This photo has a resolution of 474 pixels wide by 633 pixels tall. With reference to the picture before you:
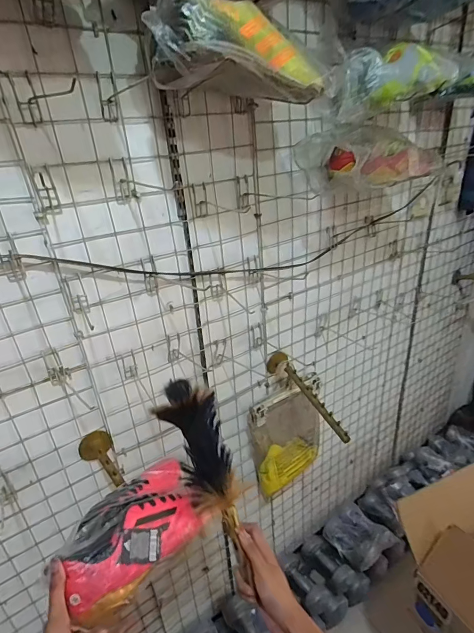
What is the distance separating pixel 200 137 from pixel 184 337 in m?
0.405

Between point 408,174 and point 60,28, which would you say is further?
point 408,174

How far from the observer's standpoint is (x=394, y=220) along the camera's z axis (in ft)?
3.835

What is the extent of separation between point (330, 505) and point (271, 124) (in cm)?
138.4

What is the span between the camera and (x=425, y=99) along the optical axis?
107.0 centimetres

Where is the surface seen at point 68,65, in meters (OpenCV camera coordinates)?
(-0.251, -0.372, 0.557)

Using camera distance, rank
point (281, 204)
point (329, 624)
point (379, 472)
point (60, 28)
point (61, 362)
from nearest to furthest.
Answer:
point (60, 28) < point (61, 362) < point (281, 204) < point (329, 624) < point (379, 472)

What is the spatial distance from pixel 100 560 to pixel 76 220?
0.509m

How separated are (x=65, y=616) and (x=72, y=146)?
63.8 centimetres

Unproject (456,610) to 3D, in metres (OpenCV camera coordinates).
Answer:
(0.435, 0.583, 0.714)

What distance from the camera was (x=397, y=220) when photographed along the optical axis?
117.8 cm

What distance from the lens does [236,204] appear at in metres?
0.800

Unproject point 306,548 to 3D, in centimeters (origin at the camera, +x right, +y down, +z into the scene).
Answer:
(25.8, 85.9, 133.2)

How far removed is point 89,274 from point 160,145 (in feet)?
0.871

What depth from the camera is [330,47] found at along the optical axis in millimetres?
767

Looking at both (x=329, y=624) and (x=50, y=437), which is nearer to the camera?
(x=50, y=437)

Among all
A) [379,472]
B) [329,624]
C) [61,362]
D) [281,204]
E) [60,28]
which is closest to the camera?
[60,28]

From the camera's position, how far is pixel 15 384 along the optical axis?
63.8 cm

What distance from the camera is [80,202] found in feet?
2.033

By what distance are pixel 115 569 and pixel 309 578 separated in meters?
1.176

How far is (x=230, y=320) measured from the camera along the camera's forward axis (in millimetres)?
890

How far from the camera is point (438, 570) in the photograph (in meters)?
0.745
